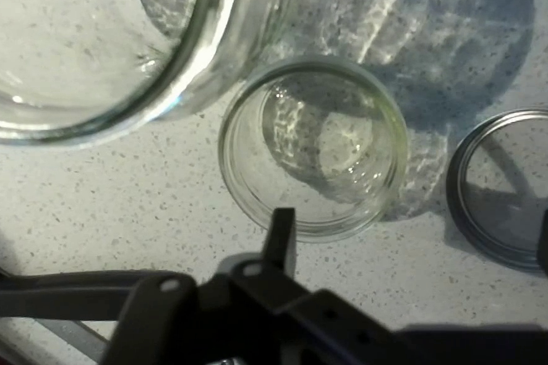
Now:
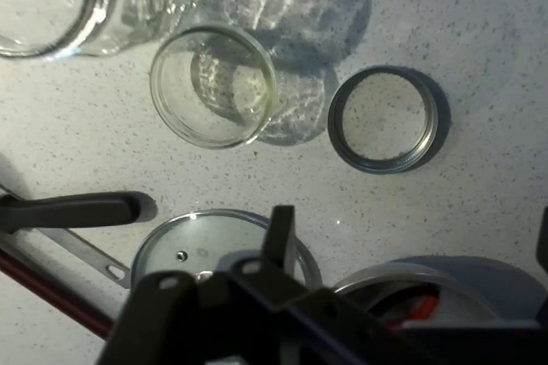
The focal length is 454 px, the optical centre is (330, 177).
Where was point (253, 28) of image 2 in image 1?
[358, 61]
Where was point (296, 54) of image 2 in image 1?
[415, 100]
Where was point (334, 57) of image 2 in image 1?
[469, 106]
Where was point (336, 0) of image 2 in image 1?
[483, 28]
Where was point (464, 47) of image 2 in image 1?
out of view
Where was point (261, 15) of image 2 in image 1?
[373, 44]
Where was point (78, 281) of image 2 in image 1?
out of view
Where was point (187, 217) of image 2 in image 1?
hidden
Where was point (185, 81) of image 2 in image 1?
[254, 129]
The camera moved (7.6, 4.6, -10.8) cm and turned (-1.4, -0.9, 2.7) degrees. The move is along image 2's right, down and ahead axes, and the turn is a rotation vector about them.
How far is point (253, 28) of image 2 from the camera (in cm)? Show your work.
Match in image 1: (358, 61)
Lens distortion: small
Without the rotation = (358, 61) rotated by (1.4, 0.9, -2.7) degrees = (360, 48)
Shift in x = 360 - 253 = 107 px
Pixels from centre = 360 - 330 = 30 px
Depth = (focal length * move right - pixels from centre * move ahead) / shift = (454 * 7.6 - 30 * (-10.8)) / 107 = (3450.4 - (-324)) / 107 = 3774.4 / 107 = 35.3 cm
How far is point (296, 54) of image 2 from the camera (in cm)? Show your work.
Match in image 1: (415, 100)
Lens distortion: small
Without the rotation = (415, 100) rotated by (1.4, 0.9, -2.7) degrees = (419, 84)
Shift in x = 419 - 296 = 123 px
Pixels from centre = 419 - 330 = 89 px
Depth = (focal length * move right - pixels from centre * move ahead) / shift = (454 * 7.6 - 89 * (-10.8)) / 123 = (3450.4 - (-961.2)) / 123 = 4411.6 / 123 = 35.9 cm
